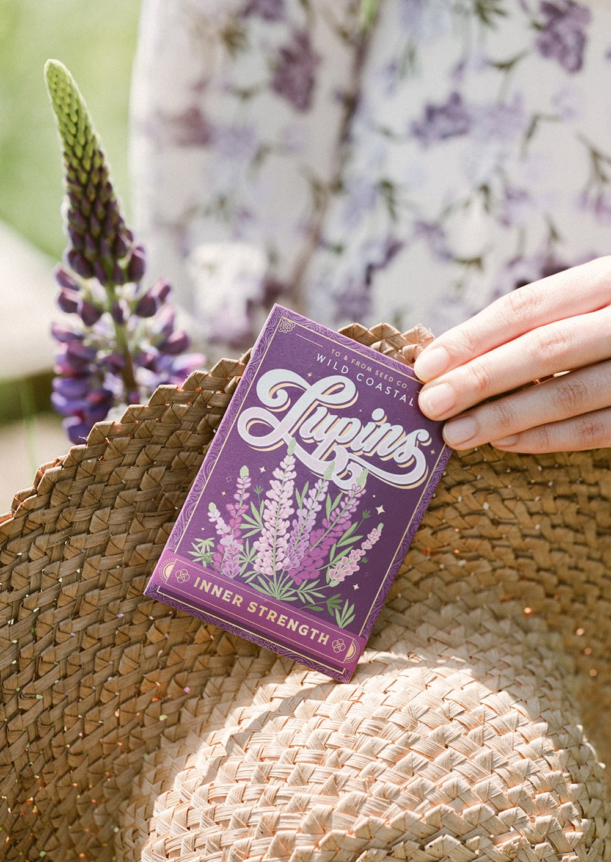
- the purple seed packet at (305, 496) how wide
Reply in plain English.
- Probably around 7.6 cm.
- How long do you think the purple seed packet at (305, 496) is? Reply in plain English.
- My estimate is 10.8 cm.
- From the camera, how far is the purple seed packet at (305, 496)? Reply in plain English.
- Depth: 30.8 cm.
